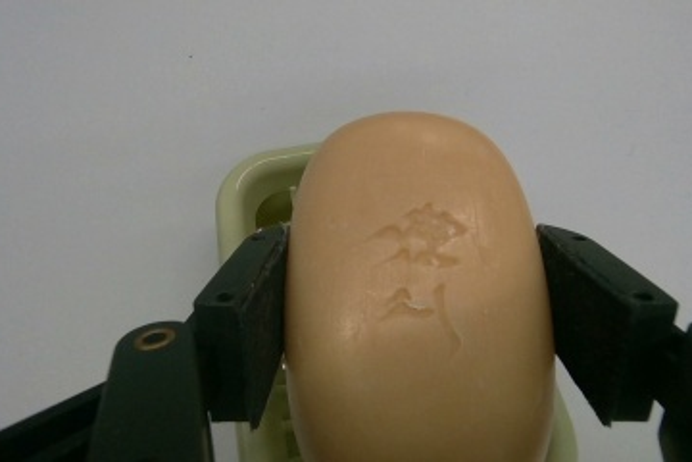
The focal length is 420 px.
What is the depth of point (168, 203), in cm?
16.6
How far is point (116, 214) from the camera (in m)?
0.163
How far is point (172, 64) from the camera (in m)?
0.198
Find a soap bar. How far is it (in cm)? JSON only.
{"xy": [420, 351], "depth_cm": 7.3}
